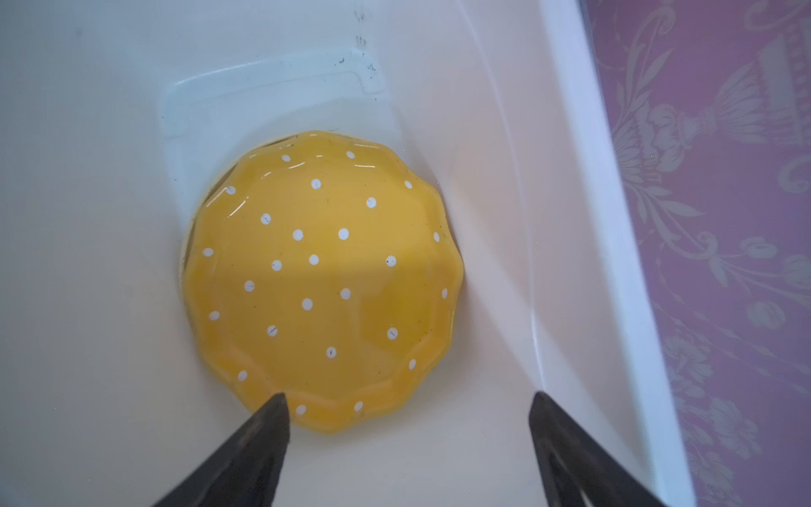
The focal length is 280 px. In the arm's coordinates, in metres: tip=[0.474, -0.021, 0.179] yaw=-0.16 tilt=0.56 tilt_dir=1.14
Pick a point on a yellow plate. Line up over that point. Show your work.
Yellow plate: at (322, 261)
Going straight down, the gripper lands at: (380, 335)
Gap right in the image: about -0.044 m
Gap up in the image: about 0.050 m
Image right, in the arm's axes = (cos(yaw), sin(yaw)) = (cos(-0.16), sin(-0.16)) = (0.987, -0.159)
Image up, in the arm's axes = (-sin(yaw), cos(yaw)) = (0.159, 0.987)
Move = gap right * image right + gap up * image up = -0.044 * (0.987, -0.159) + 0.050 * (0.159, 0.987) = (-0.035, 0.056) m
Target = tip + move = (0.474, -0.021) + (-0.035, 0.056) = (0.439, 0.035) m
Length of the move = sqrt((-0.035)^2 + 0.056^2) = 0.066 m
Lined up before the move (within 0.02 m)? 0.066 >= 0.02, so no
